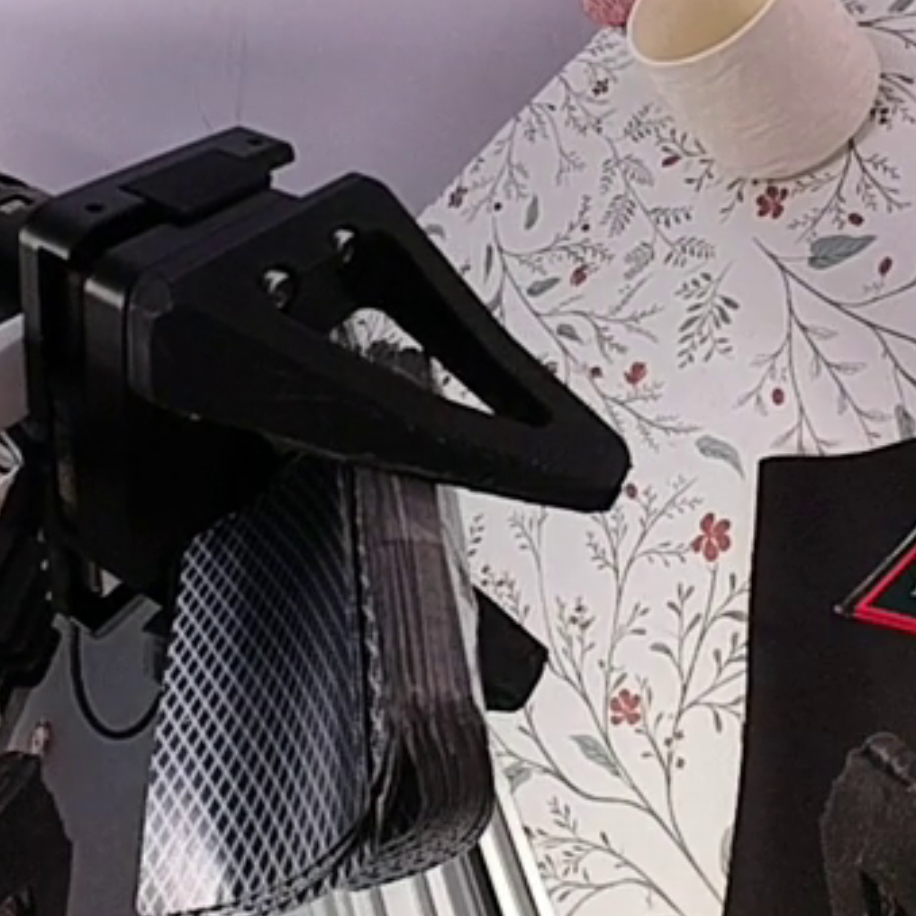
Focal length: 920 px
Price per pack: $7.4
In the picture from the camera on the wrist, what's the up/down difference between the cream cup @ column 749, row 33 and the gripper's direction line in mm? 51 millimeters up.
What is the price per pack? $7.4
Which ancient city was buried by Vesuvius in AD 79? Pompeii
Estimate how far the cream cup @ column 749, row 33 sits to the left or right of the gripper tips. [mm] 131 millimeters right.
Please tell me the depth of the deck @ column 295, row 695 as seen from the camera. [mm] Roughly 128 millimeters.
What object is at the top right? Cup
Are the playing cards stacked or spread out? The playing cards are stacked together.
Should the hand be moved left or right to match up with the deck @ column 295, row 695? Left.
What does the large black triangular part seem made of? Black plastic
